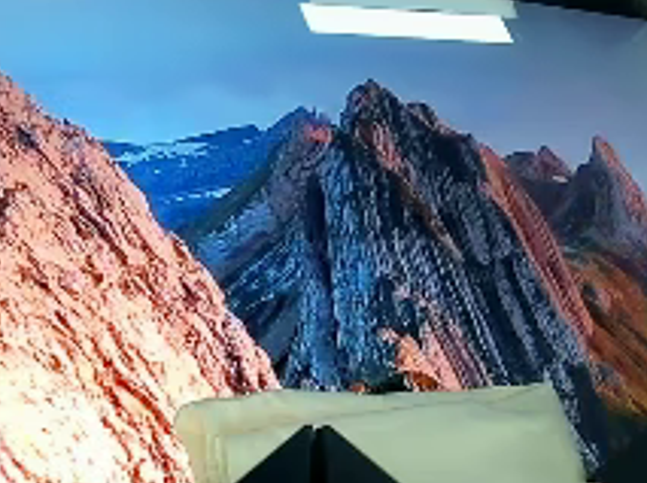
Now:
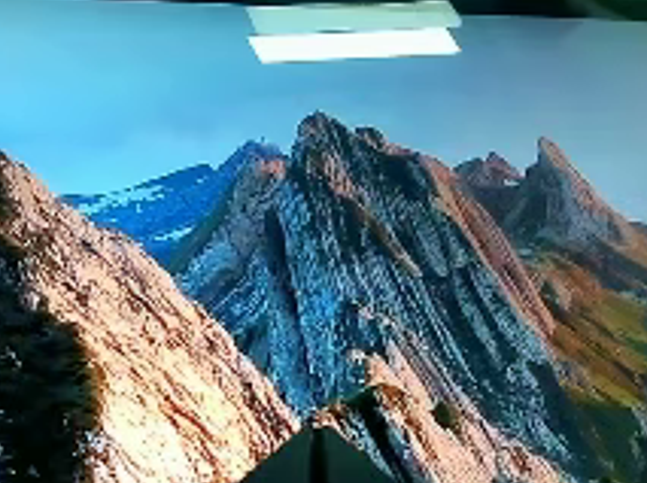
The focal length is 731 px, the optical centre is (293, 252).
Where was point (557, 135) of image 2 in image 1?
[604, 138]
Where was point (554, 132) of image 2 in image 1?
[601, 134]
